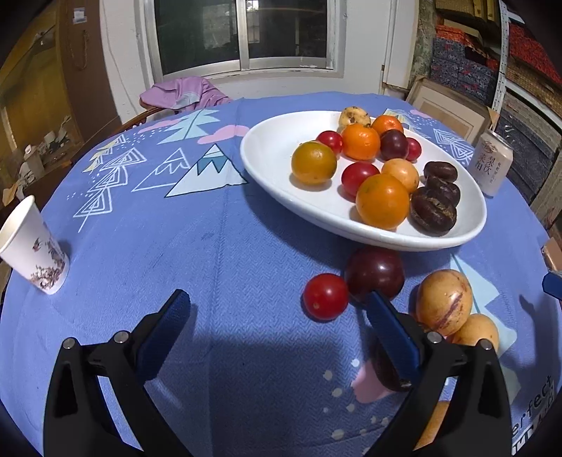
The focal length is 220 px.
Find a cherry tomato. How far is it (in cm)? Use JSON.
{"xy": [325, 297], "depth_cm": 10.9}
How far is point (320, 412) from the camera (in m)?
0.085
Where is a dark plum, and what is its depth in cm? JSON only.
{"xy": [374, 273], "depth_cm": 11.2}
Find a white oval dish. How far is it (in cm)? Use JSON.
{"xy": [267, 151], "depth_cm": 21.1}
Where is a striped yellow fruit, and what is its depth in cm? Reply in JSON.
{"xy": [443, 301], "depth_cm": 9.2}
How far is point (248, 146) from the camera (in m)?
0.185
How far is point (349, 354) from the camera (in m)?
0.106
